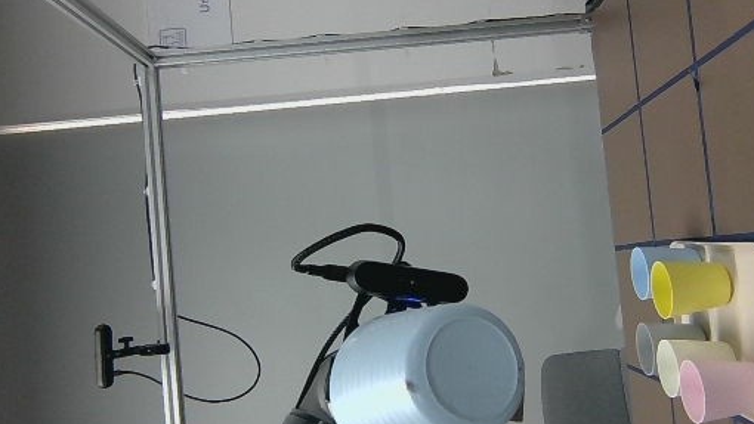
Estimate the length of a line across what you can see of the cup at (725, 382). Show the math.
True span ≈ 6.6 cm
Edge pixels: (725, 361), (725, 417)
Apparent span = 417 − 361 = 56 px
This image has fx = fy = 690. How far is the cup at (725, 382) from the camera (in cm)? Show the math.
Distance from the camera = focal length × true span ÷ apparent span = 690 × 6.6 ÷ 56 = 81.3 cm
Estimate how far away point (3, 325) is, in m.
2.501
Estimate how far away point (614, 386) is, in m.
2.022
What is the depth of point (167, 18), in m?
2.592
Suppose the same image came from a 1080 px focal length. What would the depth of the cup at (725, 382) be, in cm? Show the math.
Distance from the camera = focal length × true span ÷ apparent span = 1080 × 6.6 ÷ 56 = 127.3 cm
